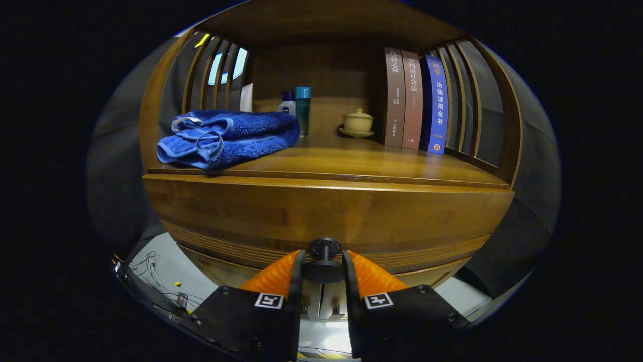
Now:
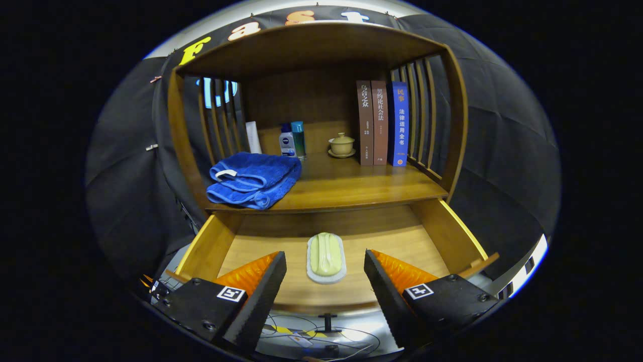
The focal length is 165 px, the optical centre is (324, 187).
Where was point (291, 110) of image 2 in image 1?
[301, 82]
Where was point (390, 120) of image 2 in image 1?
[425, 95]
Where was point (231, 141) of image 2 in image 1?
[218, 103]
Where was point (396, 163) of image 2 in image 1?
[431, 148]
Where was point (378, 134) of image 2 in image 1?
[410, 106]
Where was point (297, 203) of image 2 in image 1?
[276, 165]
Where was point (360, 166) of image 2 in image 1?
[383, 146]
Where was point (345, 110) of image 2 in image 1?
[364, 88]
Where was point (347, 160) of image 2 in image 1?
[364, 140]
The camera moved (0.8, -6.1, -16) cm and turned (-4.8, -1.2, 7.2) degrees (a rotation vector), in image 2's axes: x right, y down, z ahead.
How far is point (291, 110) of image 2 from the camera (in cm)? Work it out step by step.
Match in image 1: (301, 82)
Lens distortion: too large to triangulate
Depth ≈ 50.7 cm
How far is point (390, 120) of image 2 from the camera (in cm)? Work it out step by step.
Match in image 1: (425, 95)
Lens distortion: too large to triangulate
Depth ≈ 37.1 cm
